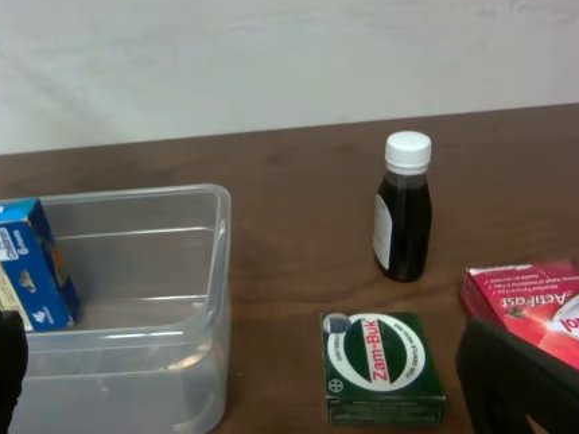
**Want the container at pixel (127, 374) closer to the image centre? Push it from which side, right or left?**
left

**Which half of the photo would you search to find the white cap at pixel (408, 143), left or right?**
right

